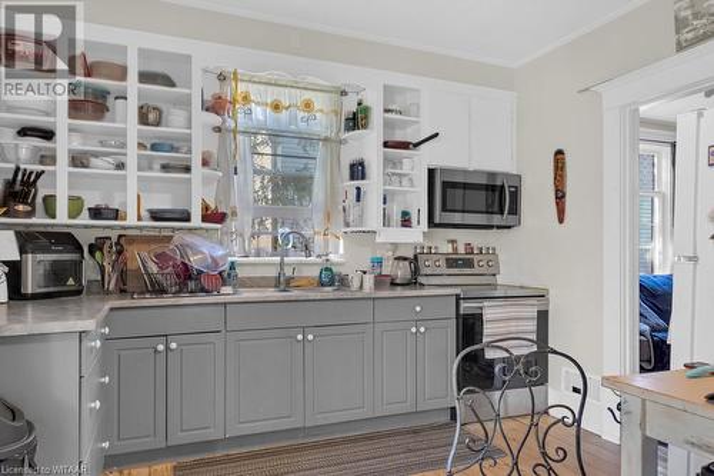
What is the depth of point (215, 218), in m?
3.193
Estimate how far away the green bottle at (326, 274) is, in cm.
351.4
